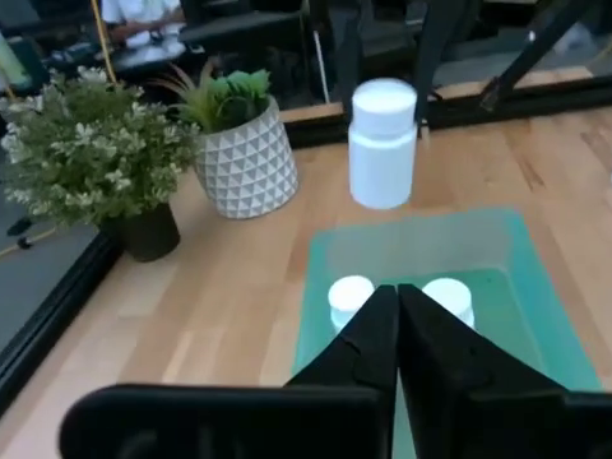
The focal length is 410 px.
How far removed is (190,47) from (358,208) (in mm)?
719

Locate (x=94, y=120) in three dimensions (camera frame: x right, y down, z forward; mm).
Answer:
(-208, -108, 428)

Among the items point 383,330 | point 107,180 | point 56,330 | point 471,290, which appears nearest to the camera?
point 383,330

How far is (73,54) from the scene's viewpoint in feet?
7.11

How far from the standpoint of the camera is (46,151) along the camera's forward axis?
0.42 meters

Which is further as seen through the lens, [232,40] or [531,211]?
[232,40]

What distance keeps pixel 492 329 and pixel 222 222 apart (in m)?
0.38

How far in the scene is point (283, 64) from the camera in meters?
1.00

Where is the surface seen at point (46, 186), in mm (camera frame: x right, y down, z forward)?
(-256, -42, 431)

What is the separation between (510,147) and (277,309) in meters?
0.40

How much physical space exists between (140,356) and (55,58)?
2.32m

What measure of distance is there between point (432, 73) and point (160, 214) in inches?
15.19

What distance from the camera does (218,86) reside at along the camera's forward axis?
1.654 feet

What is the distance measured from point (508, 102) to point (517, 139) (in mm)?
90

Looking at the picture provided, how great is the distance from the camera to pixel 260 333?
0.40 m

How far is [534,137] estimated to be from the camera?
1.854 feet

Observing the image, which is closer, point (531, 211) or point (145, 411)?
point (145, 411)

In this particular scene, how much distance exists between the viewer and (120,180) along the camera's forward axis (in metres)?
0.42

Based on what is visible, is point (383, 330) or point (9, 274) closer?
point (383, 330)

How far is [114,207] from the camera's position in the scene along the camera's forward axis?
17.22 inches

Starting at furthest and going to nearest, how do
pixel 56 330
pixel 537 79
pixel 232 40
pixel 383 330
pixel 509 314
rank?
pixel 232 40 > pixel 537 79 > pixel 56 330 > pixel 509 314 > pixel 383 330

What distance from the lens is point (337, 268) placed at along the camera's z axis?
38.9 cm

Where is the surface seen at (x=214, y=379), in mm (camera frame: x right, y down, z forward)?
(-80, 134, 375)
